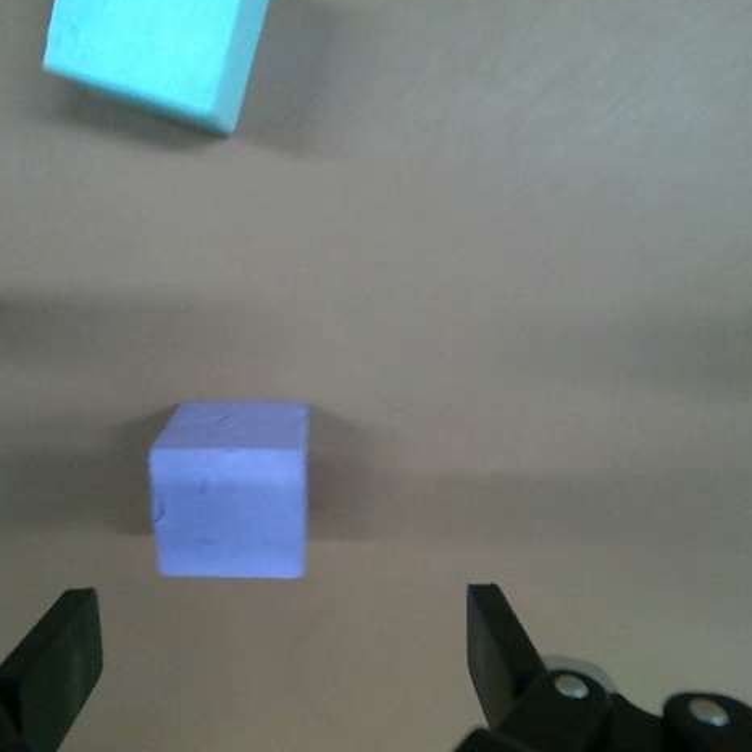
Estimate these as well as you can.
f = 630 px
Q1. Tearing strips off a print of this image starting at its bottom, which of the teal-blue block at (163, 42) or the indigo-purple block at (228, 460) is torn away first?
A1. the indigo-purple block

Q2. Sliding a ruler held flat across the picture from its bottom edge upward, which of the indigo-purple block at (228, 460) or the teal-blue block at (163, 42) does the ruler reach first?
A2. the indigo-purple block

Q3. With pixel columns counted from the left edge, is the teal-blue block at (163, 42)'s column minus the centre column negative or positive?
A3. negative

